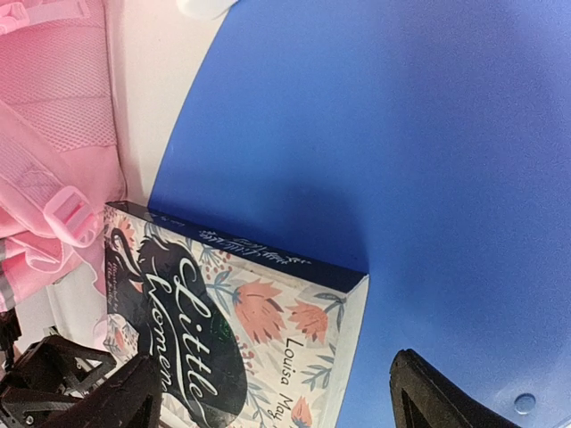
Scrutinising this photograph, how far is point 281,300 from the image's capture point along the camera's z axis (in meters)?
0.12

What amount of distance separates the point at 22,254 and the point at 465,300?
275 mm

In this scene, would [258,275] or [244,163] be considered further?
[244,163]

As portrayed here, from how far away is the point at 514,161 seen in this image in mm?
81

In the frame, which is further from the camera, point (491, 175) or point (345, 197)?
point (345, 197)

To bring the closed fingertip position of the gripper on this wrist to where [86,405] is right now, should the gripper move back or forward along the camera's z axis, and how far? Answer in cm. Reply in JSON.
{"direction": "back", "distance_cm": 3.9}

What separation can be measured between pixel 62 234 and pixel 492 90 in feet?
0.80

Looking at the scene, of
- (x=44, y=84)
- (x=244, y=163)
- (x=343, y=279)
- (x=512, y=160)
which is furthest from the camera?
(x=44, y=84)

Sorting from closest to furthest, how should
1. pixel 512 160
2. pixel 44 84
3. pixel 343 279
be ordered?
pixel 512 160
pixel 343 279
pixel 44 84

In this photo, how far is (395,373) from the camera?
0.09m

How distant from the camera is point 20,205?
15.8 cm

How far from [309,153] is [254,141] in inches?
1.23

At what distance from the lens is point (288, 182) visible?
5.40 inches

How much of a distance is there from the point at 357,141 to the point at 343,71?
0.099 feet

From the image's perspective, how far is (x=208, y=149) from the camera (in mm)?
166

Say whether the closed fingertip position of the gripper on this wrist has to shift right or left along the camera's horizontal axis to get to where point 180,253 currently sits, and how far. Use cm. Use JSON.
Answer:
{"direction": "left", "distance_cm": 5.3}

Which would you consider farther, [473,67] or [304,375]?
[304,375]

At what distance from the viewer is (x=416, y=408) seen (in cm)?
7.8

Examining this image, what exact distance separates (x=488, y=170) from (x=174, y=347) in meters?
0.18

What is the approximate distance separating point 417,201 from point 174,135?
0.15 meters

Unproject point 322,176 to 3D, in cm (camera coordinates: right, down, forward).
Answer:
(1.8, -1.6, 12.7)

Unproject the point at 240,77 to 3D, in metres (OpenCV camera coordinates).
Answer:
(-0.020, -0.071, 0.147)

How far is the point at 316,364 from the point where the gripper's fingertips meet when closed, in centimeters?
2.3

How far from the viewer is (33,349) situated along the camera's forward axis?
0.22 meters

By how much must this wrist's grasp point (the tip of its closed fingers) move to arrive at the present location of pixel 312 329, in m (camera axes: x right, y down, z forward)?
(0.011, -0.007, 0.017)

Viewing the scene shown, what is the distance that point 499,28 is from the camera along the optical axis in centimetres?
7.4

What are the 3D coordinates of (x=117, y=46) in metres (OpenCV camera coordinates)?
(-0.150, -0.156, 0.229)
